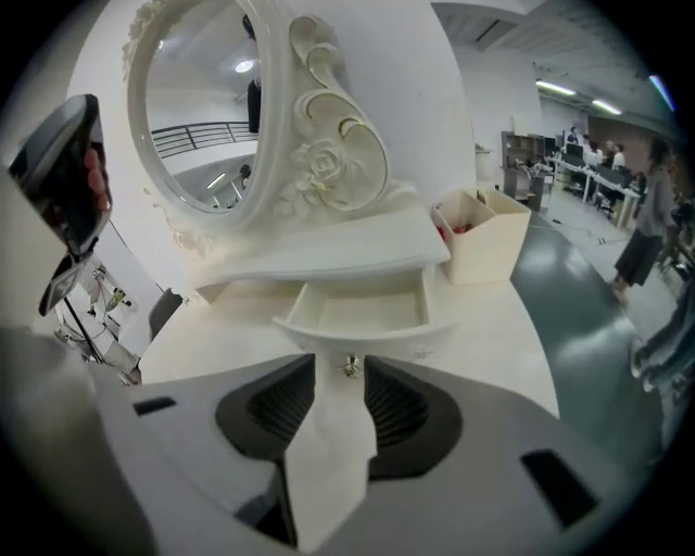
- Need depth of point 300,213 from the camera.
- 28.8 cm
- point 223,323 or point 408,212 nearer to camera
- Point 408,212
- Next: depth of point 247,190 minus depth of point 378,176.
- 4.0 cm
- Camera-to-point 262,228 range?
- 32.3 cm
